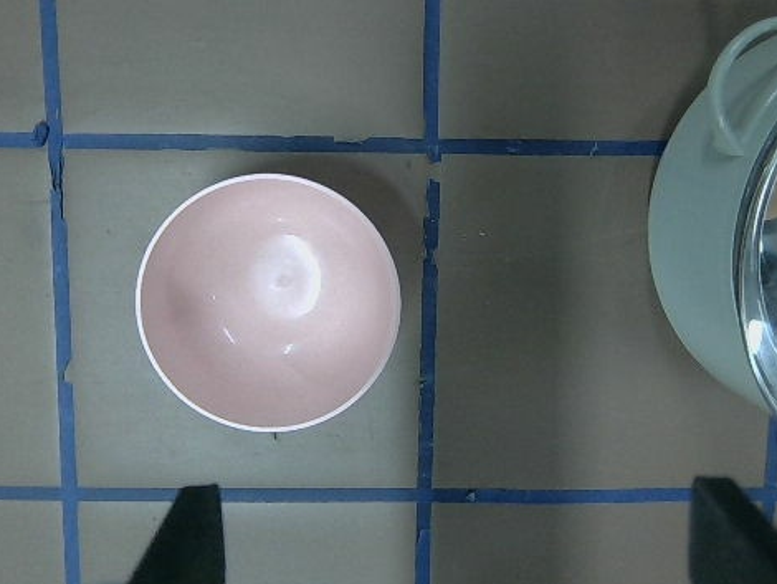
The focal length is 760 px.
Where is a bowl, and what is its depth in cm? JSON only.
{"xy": [271, 292], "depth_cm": 49.1}
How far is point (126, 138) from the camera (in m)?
0.482
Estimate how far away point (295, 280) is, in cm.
49.0
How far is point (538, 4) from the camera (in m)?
0.478
